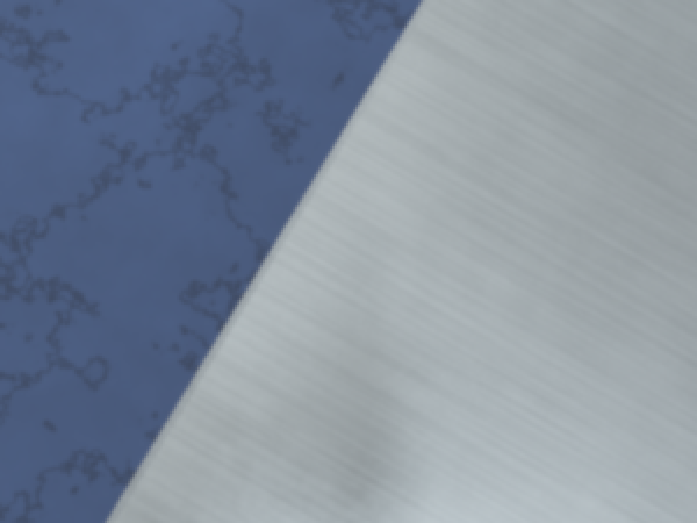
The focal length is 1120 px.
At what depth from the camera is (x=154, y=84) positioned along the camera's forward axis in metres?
1.153

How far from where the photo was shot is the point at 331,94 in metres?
1.164

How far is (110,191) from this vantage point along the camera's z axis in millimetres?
1122

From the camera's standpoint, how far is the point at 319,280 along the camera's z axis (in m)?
0.271
